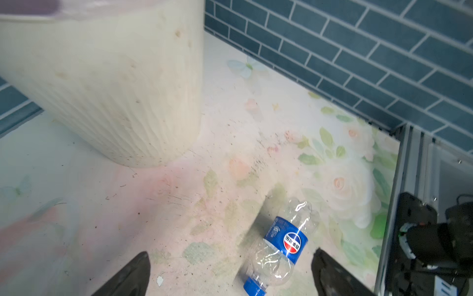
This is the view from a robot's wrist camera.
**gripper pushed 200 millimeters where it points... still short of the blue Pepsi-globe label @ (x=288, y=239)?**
no

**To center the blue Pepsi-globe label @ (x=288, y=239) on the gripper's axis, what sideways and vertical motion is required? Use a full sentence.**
To line the gripper up with the blue Pepsi-globe label @ (x=288, y=239) in its own frame, it should move 85 millimeters right and 122 millimeters down.

